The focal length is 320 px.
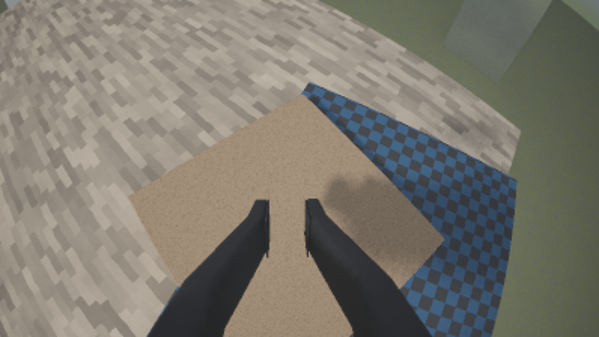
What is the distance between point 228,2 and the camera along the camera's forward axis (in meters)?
0.412

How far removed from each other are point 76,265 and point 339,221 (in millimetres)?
234

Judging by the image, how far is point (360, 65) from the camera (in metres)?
0.369

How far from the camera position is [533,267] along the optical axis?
102.9 cm

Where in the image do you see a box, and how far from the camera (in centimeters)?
(283, 175), 26.2 centimeters

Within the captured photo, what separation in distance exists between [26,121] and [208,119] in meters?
0.245

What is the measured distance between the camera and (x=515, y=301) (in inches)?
37.72

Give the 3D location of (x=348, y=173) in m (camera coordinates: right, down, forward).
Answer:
(0.042, 0.005, 0.268)

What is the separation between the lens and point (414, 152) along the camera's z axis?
312 mm

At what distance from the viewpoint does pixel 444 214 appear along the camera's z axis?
11.11 inches

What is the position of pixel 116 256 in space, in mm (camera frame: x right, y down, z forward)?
(-156, 79, 233)

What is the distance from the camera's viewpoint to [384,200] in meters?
0.260

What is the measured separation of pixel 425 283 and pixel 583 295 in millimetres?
1497

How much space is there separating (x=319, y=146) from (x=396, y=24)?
1696 mm

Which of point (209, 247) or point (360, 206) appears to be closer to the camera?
point (209, 247)

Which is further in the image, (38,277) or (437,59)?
(437,59)

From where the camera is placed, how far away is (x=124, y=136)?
0.948 ft

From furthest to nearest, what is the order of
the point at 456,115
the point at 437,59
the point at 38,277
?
1. the point at 437,59
2. the point at 456,115
3. the point at 38,277
